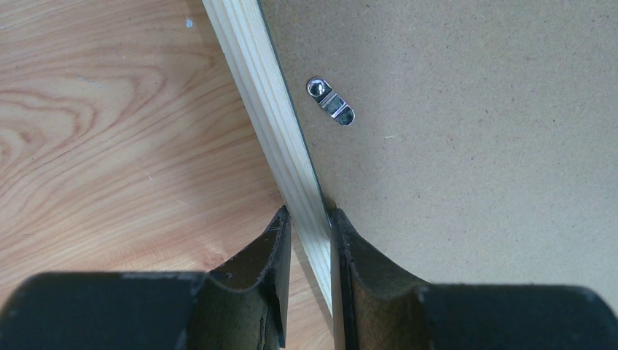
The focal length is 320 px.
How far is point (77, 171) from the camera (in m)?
0.13
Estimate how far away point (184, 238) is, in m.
0.15
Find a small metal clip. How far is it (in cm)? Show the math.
Pixel: (331, 102)
Edges: (309, 80), (351, 123)
Size in the image = sqrt((351 - 309)^2 + (123 - 80)^2) = 60 px
Physical size ≈ 2.5 cm
Distance = focal length * physical size / size in the image = 320 * 2.5 / 60 = 13.3 cm
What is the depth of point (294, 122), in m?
0.13
